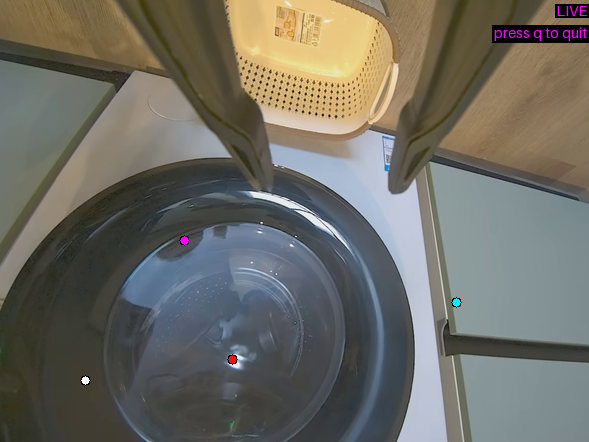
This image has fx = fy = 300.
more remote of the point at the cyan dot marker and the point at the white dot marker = the point at the cyan dot marker
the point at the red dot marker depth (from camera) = 0.394 meters
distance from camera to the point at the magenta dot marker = 0.438 meters
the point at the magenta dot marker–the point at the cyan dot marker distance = 0.441 meters
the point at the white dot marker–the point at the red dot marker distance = 0.154 meters
